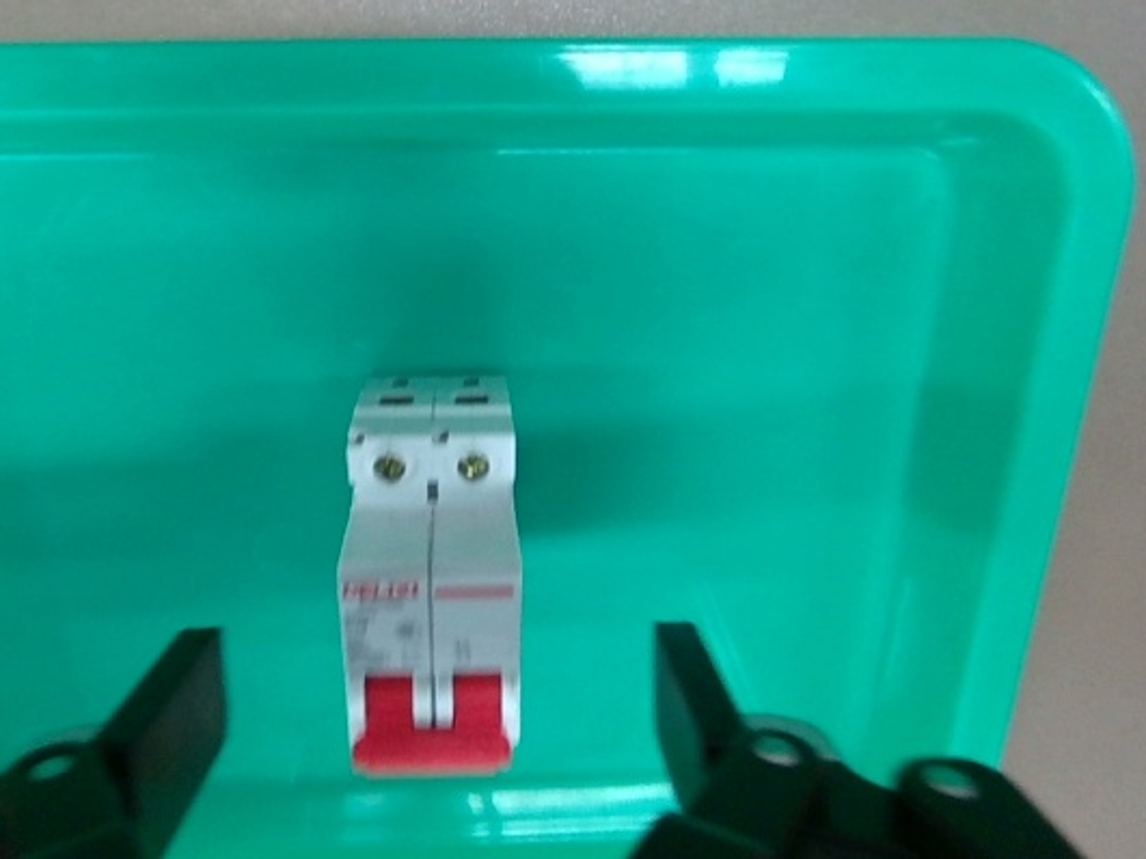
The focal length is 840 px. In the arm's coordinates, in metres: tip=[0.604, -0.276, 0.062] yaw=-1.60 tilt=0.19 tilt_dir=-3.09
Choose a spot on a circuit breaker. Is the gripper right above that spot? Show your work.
Circuit breaker: pixel (428, 581)
Spot straight below the gripper: (437, 645)
Gap right in the image ≈ 0.000 m
Gap up in the image ≈ 0.014 m
Image right, in the arm's axes = (cos(yaw), sin(yaw)) = (cos(-1.60), sin(-1.60)) = (-0.029, -1.000)
Image up, in the arm's axes = (-sin(yaw), cos(yaw)) = (1.000, -0.029)
Move = gap right × image right + gap up × image up = 0.000 × (-0.029, -1.000) + 0.014 × (1.000, -0.029) = (0.014, 0.000) m
Target = tip + move = (0.604, -0.276) + (0.014, 0.000) = (0.618, -0.276) m
Length of the move = √(0.014² + 0.000²) = 0.014 m
Lined up (within 0.02 m)? 0.014 < 0.02, so yes
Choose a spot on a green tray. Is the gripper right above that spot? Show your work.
Green tray: pixel (447, 74)
Spot straight below the gripper: (437, 645)
Gap right in the image ≈ 0.005 m
Gap up in the image ≈ 0.107 m
Image right, in the arm's axes = (cos(yaw), sin(yaw)) = (cos(-1.60), sin(-1.60)) = (-0.029, -1.000)
Image up, in the arm's axes = (-sin(yaw), cos(yaw)) = (1.000, -0.029)
Move = gap right × image right + gap up × image up = 0.005 × (-0.029, -1.000) + 0.107 × (1.000, -0.029) = (0.107, -0.008) m
Target = tip + move = (0.604, -0.276) + (0.107, -0.008) = (0.711, -0.284) m
Length of the move = √(0.107² + (-0.008)²) = 0.107 m
Lined up (within 0.02 m)? 0.107 ≥ 0.02, so no
